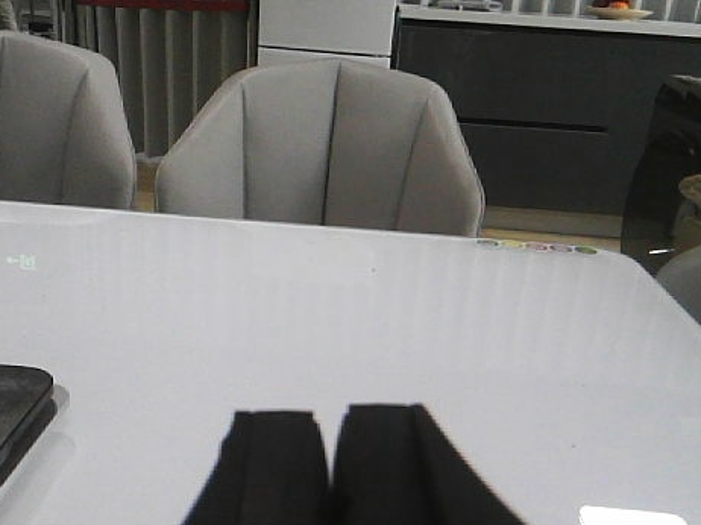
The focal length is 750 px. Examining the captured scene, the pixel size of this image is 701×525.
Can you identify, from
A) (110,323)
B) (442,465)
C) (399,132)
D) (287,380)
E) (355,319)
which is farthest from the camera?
(399,132)

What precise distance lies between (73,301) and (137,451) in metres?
0.239

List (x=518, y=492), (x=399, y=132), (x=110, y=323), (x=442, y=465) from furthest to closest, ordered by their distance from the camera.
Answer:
(x=399, y=132) > (x=110, y=323) > (x=518, y=492) > (x=442, y=465)

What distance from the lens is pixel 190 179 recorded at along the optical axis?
1.107 m

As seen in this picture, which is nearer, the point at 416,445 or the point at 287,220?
the point at 416,445

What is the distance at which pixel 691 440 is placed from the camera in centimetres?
52.8

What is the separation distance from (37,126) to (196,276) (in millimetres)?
586

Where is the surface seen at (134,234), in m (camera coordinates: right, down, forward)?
(-0.240, -0.031, 0.819)

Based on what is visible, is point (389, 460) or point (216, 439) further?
point (216, 439)

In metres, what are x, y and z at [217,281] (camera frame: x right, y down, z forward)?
(-0.128, 0.018, 0.716)

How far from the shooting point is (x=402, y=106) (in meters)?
1.147

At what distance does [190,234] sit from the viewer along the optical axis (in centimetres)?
83.5

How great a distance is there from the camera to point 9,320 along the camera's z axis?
0.603 m

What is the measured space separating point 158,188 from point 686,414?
0.781 meters

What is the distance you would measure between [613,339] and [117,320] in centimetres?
43.0

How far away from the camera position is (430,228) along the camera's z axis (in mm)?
1110

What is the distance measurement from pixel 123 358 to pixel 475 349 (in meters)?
0.285

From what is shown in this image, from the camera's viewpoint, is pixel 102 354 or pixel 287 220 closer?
pixel 102 354

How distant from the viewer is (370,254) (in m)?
0.825

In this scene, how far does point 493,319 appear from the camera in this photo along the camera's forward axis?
2.260ft

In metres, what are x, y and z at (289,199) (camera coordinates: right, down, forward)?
(-0.098, -0.101, 1.189)

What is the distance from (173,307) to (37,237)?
23.6cm

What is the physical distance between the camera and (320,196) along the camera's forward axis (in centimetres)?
120.2
